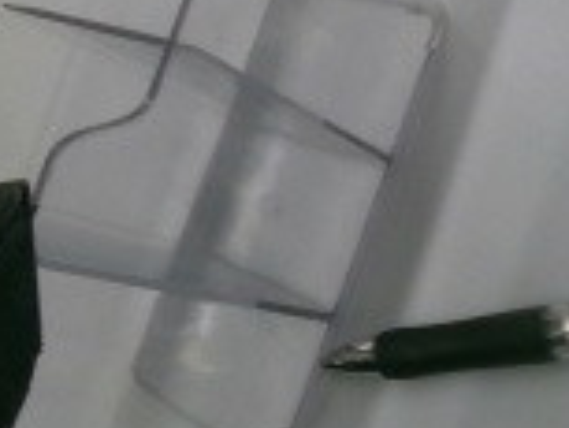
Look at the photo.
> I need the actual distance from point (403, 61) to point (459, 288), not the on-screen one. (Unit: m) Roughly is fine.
Roughly 0.06 meters in a straight line.
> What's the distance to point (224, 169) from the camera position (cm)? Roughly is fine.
Looks like 16 centimeters.
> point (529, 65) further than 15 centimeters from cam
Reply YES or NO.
YES
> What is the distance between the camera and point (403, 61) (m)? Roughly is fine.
It's about 0.21 meters away.
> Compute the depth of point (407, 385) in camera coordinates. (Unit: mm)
Somewhere near 193 millimeters.
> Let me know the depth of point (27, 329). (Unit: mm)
I'd estimate 96 millimeters.
